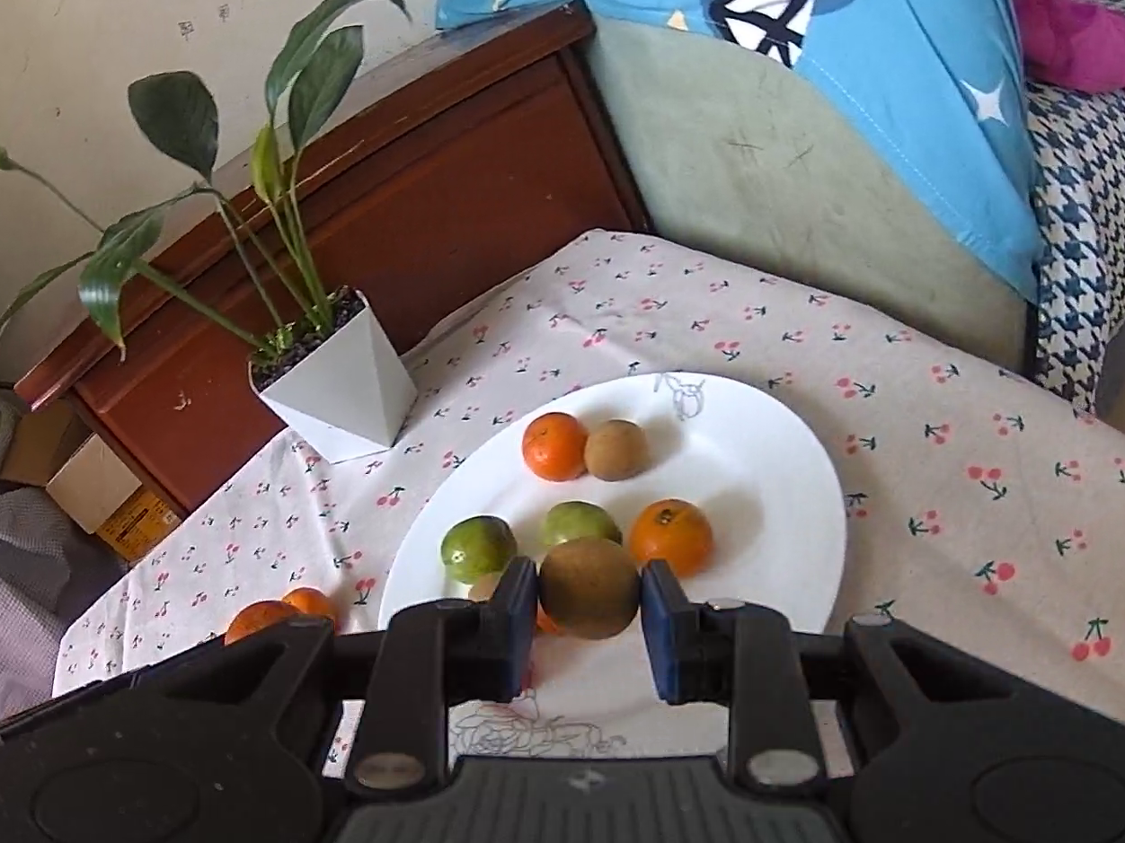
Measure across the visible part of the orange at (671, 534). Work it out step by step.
Actual size ≈ 3.1 cm
Endpoints: (634, 522), (712, 549)
Apparent size = √((712 - 634)² + (549 - 522)²) = 83 px
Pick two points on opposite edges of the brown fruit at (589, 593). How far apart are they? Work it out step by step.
Actual size ≈ 2.2 cm
Endpoints: (589, 537), (589, 638)
Apparent size = 638 - 537 = 101 px
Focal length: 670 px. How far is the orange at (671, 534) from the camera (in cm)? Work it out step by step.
Distance from the camera = focal length · actual size / apparent size = 670 · 3.1 / 83 = 25.0 cm
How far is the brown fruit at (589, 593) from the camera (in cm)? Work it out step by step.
Distance from the camera = focal length · actual size / apparent size = 670 · 2.2 / 101 = 14.6 cm
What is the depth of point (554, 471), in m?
0.31
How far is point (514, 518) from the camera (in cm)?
31.0
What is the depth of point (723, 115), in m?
0.38
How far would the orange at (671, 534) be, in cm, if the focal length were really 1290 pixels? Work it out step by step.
Distance from the camera = focal length · actual size / apparent size = 1290 · 3.1 / 83 = 48.2 cm
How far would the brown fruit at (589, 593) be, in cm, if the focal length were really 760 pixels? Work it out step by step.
Distance from the camera = focal length · actual size / apparent size = 760 · 2.2 / 101 = 16.6 cm
